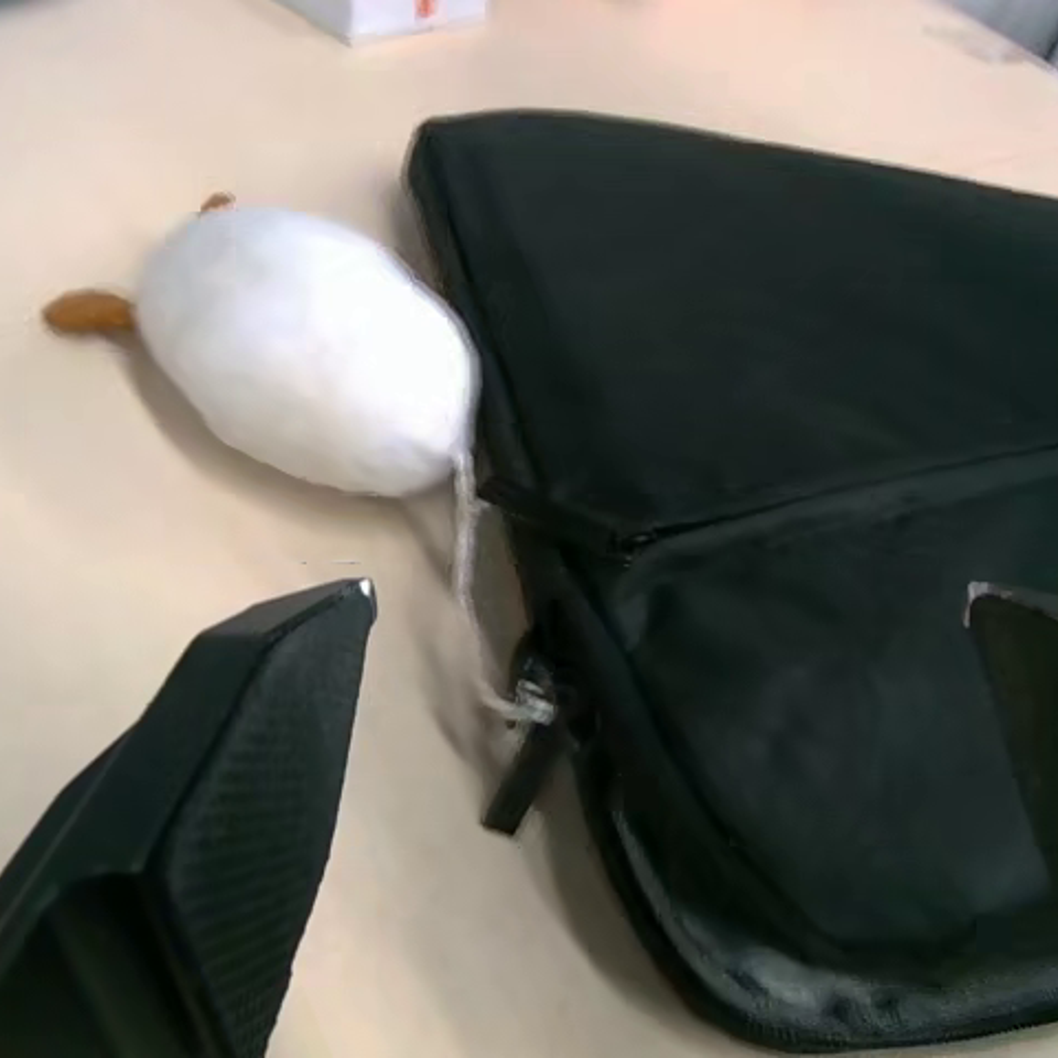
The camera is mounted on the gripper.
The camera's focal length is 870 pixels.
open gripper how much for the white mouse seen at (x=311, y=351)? 0.058 metres
